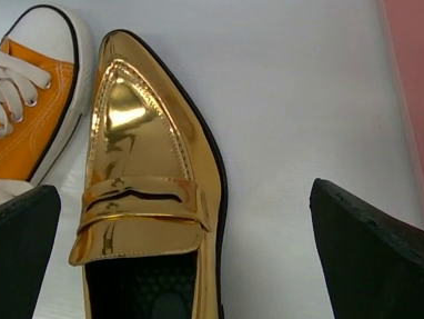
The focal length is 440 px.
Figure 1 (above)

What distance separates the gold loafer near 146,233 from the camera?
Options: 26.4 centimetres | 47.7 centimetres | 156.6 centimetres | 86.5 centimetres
26.4 centimetres

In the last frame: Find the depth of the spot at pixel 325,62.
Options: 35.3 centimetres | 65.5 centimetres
35.3 centimetres

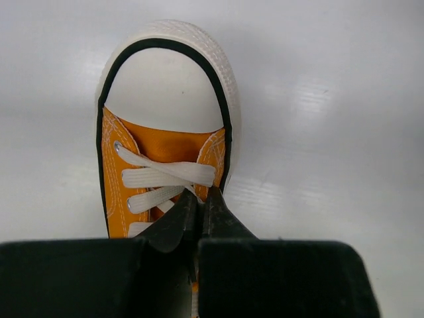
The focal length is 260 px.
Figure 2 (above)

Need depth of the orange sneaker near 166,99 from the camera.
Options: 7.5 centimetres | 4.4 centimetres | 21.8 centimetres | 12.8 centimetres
12.8 centimetres

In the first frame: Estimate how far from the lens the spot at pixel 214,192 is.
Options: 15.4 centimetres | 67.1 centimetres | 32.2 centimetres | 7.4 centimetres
32.2 centimetres

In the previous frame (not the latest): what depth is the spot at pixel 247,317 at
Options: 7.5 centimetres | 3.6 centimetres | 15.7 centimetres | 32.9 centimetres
32.9 centimetres

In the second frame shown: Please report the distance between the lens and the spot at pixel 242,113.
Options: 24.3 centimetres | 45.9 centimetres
24.3 centimetres

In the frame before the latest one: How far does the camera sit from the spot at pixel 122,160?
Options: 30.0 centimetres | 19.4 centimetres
30.0 centimetres

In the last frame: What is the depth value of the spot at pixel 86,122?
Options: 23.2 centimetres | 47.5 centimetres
23.2 centimetres

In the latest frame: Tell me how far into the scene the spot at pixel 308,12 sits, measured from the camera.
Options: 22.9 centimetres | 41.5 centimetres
22.9 centimetres

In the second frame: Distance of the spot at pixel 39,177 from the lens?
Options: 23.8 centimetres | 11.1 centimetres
23.8 centimetres

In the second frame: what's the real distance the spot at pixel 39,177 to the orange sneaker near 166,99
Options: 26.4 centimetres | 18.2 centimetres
18.2 centimetres

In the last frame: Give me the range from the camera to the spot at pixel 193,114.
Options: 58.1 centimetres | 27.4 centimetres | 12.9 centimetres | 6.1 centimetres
12.9 centimetres

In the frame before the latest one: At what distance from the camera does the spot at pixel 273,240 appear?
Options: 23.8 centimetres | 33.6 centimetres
33.6 centimetres

